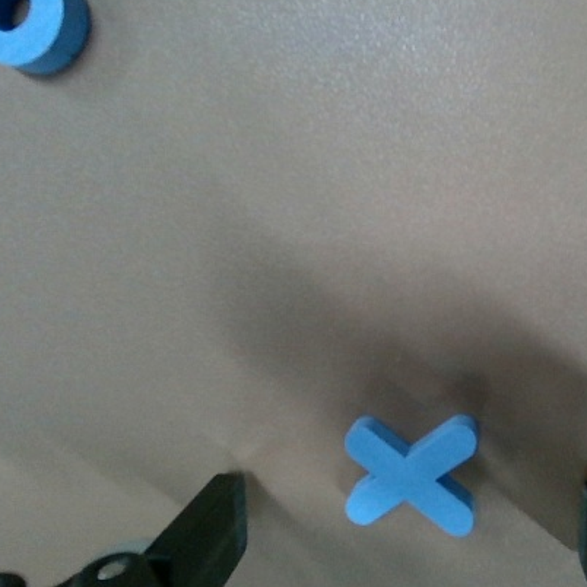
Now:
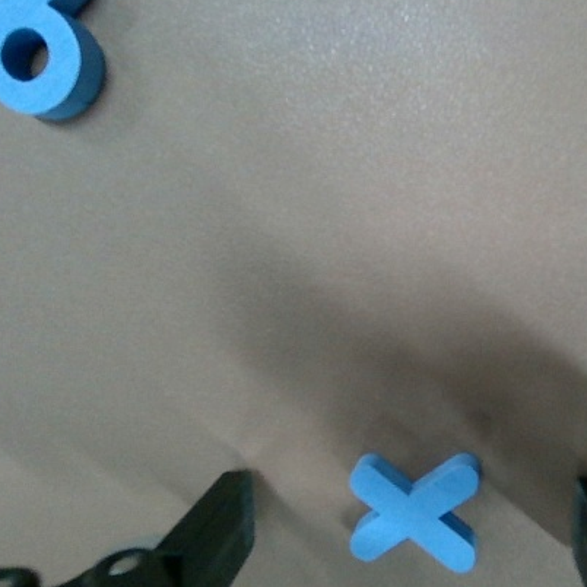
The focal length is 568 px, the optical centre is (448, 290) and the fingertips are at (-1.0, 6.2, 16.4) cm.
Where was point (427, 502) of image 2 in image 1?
[424, 464]
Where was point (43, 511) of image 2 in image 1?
[32, 511]
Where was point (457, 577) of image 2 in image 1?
[455, 541]
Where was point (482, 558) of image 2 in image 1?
[481, 530]
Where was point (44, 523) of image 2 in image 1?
[34, 523]
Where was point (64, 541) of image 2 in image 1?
[55, 543]
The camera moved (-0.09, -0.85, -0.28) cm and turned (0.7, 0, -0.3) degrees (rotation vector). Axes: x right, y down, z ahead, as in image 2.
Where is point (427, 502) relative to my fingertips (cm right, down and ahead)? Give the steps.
Same point in image 1: (424, 464)
Lens distortion: small
Without the rotation = (424, 464) rotated by (-0.7, 0, 0.3) degrees = (423, 471)
Parallax in y = 471 − 502 = -31 px
Pixels from centre = 471 − 290 = 181 px
Depth = (focal length × move down − pixels from centre × move ahead) / parallax = (568 × (-0.85) − 181 × (-0.28)) / (-31) = (-482.8 − (-50.68)) / (-31) = -432.12 / (-31) = 13.9 cm
Right of the camera = (x − centre x) × depth / focal length = (427 − 448) × 13.9 / 568 = -0.5 cm
Down from the camera = (y − centre y) × depth / focal length = (502 − 290) × 13.9 / 568 = 5.2 cm
Offset = (right, down, depth) − fingertips = (-0.5, 5.2, 13.9) − (-1.0, 6.2, 16.4) = (0.5, -1.0, -2.5) cm
Between the fingers? maybe
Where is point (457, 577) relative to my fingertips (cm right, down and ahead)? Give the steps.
Same point in image 1: (455, 541)
Lens distortion: small
Without the rotation = (455, 541) rotated by (-0.7, 0, 0.3) degrees = (454, 549)
Parallax in y = 549 − 577 = -28 px
Pixels from centre = 549 − 290 = 259 px
Depth = (focal length × move down − pixels from centre × move ahead) / parallax = (568 × (-0.85) − 259 × (-0.28)) / (-28) = (-482.8 − (-72.52)) / (-28) = -410.28 / (-28) = 14.7 cm
Right of the camera = (x − centre x) × depth / focal length = (457 − 448) × 14.7 / 568 = 0.2 cm
Down from the camera = (y − centre y) × depth / focal length = (577 − 290) × 14.7 / 568 = 7.4 cm
Offset = (right, down, depth) − fingertips = (0.2, 7.4, 14.7) − (-1.0, 6.2, 16.4) = (1.2, 1.2, -1.7) cm
Between the fingers? maybe
